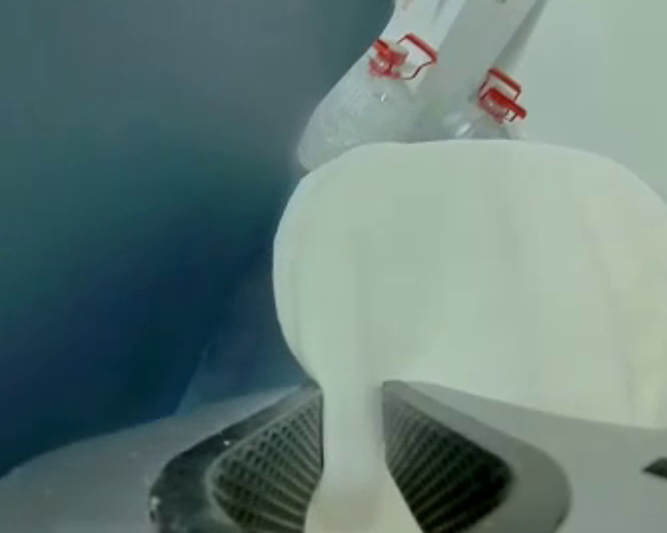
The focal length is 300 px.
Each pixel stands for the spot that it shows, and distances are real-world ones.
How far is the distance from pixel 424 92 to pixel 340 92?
29.2cm

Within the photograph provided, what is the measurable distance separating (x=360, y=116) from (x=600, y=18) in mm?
696

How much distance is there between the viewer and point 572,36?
1.720 ft

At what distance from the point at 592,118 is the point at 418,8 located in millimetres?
555

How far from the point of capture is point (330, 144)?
636mm

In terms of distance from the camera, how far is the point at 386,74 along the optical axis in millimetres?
551

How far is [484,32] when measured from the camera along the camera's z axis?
597 mm

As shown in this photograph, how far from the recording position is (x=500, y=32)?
0.613 meters

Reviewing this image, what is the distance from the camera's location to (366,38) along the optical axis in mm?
258

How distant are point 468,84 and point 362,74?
42.3cm

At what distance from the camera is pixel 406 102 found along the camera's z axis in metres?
0.604

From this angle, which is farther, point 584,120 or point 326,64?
point 584,120

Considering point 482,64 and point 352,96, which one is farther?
point 482,64

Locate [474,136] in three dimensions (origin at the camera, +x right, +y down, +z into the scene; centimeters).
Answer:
(35.2, -32.1, 66.4)

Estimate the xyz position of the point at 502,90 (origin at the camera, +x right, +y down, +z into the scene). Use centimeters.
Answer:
(45.5, -46.7, 66.0)

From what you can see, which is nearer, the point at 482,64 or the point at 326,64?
the point at 326,64

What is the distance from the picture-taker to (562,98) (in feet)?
2.052
